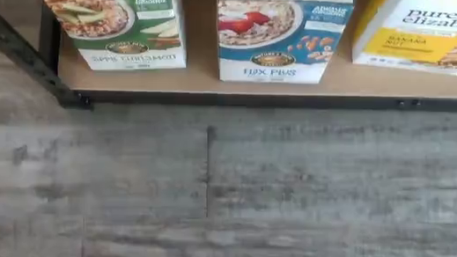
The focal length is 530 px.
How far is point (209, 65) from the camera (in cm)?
69.7
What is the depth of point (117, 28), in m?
0.57
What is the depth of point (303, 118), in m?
0.76
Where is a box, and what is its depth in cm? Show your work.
Position in the image: (285, 11)
Edges: (218, 22), (346, 22)
Size in the image = 346 − 218 = 128 px
Physical size ≈ 12.2 cm
Distance from the camera = focal length × physical size / size in the image = 530 × 12.2 / 128 = 50.5 cm
